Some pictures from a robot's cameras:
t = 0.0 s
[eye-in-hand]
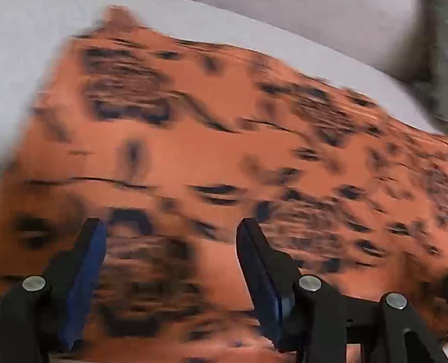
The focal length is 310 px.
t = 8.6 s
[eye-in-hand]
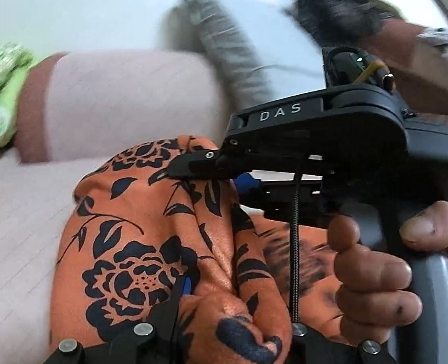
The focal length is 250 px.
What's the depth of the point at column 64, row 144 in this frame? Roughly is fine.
Around 0.44 m.

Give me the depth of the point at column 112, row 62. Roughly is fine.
Around 0.48 m.

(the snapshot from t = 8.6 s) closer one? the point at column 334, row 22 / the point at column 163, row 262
The point at column 163, row 262.

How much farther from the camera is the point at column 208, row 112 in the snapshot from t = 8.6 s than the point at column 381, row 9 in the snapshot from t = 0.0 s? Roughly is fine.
0.15 m.

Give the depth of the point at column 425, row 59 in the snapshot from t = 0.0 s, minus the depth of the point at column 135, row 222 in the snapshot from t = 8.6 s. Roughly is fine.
0.32 m.

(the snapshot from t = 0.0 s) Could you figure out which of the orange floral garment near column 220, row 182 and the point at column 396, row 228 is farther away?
The point at column 396, row 228.

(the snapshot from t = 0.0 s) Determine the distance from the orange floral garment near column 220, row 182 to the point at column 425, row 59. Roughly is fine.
Around 0.53 m.

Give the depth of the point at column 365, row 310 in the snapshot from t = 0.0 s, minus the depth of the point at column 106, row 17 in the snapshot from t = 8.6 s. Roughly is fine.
-0.50 m.

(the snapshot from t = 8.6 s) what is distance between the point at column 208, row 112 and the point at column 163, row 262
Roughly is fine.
Around 0.47 m.

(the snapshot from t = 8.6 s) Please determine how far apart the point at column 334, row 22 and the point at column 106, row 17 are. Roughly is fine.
Around 0.72 m.

